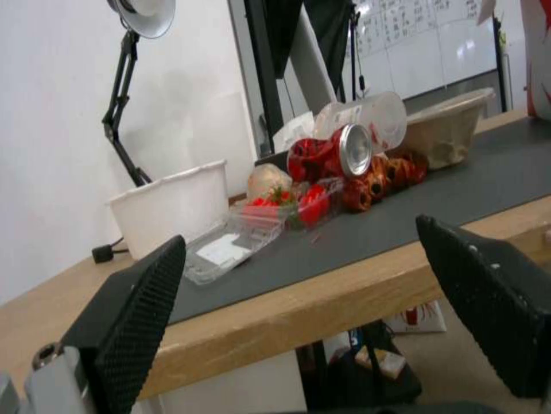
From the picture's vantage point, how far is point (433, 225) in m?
0.110

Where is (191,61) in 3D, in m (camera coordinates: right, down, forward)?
(-0.248, -0.329, 0.806)

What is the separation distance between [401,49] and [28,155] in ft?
9.100

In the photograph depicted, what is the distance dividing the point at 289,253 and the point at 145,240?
30.5 cm

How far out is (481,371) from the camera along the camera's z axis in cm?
113.7

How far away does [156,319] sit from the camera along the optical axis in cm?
9.7

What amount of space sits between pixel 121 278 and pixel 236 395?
0.967 m

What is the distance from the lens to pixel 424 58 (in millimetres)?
2600

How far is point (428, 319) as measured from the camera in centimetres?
138.7

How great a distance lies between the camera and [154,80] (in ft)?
2.647

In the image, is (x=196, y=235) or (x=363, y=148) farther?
(x=196, y=235)

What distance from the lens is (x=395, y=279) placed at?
0.650ft

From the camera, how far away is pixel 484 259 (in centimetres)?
8.4

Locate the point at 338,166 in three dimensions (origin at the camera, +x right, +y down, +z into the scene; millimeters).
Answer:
(79, -45, 362)

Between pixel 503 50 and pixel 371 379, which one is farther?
pixel 503 50

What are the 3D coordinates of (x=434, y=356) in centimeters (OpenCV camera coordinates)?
(71.4, 48.5, 127.7)

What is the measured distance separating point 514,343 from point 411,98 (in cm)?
296.1

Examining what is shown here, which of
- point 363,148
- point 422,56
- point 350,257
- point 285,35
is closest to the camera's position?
point 350,257

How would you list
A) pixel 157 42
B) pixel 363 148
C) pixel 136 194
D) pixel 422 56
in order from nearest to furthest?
pixel 363 148 → pixel 136 194 → pixel 157 42 → pixel 422 56

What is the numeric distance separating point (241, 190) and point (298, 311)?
653 mm

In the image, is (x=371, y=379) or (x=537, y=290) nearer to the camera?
(x=537, y=290)

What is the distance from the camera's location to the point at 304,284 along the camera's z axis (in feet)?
0.738

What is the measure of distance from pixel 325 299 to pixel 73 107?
913 millimetres
